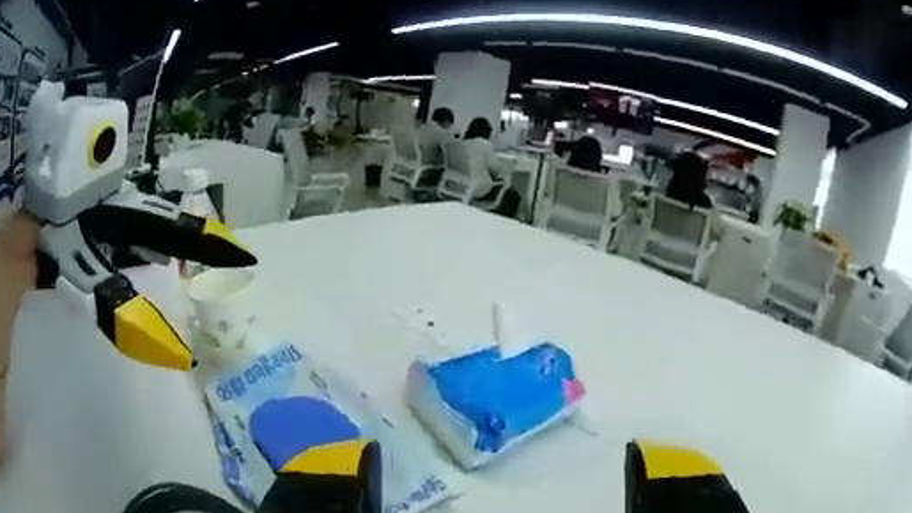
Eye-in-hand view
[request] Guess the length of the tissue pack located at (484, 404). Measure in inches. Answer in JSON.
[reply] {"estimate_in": 5.3}
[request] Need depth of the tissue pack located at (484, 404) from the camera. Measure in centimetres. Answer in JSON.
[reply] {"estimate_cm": 27.2}
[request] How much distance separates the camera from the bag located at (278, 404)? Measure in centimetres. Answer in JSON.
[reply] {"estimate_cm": 26.6}
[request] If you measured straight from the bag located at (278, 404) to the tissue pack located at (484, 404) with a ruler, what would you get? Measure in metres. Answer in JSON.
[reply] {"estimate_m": 0.174}
